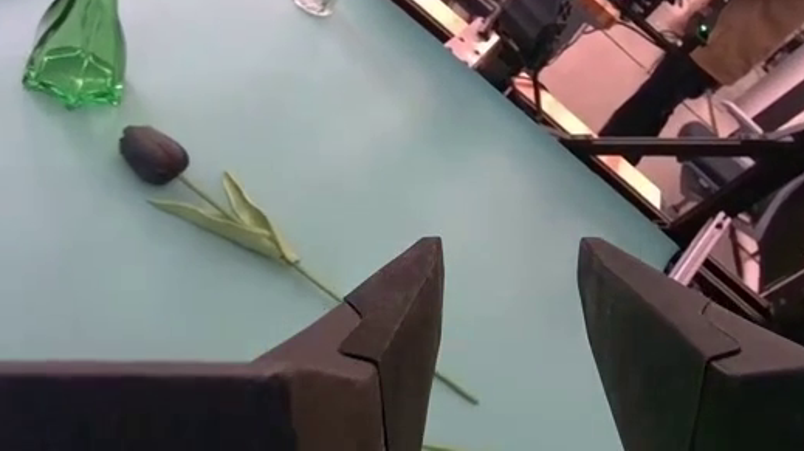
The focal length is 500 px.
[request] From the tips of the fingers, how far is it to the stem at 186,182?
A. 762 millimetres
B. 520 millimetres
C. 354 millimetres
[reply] C
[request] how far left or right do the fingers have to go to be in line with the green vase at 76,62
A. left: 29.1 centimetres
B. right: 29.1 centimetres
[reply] A
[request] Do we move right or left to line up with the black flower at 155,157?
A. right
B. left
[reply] B
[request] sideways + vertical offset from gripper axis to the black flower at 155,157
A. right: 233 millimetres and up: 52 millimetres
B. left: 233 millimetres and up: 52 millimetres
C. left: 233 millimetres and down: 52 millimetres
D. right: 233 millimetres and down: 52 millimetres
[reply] C
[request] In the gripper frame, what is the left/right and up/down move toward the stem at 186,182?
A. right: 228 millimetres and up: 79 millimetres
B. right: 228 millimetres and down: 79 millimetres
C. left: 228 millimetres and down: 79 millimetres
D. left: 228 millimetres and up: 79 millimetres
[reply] C
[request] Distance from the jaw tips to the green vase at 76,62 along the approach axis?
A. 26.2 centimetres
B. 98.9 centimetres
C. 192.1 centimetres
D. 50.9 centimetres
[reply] A
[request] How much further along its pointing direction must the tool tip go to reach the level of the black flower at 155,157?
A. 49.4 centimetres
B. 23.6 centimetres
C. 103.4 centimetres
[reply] B
